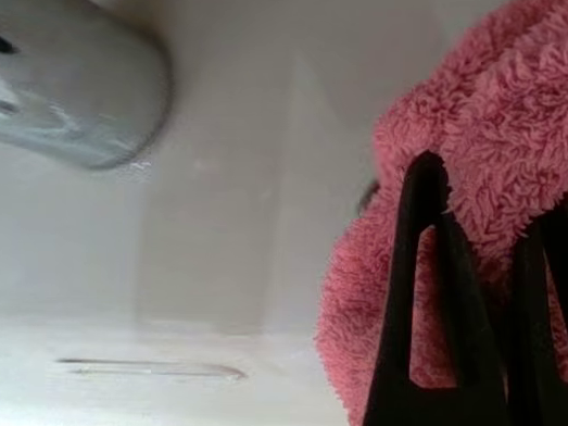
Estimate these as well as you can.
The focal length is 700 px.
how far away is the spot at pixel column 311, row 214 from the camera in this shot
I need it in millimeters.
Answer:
198 mm
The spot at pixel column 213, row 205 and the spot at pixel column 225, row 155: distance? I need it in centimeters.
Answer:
1.5 cm
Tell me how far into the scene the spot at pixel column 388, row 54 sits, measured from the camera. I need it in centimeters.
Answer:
19.5 cm
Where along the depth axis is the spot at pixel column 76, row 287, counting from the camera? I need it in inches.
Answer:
9.0 in
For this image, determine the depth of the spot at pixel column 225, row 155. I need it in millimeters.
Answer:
213 mm
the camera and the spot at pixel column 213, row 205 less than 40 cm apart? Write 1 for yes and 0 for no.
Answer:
1
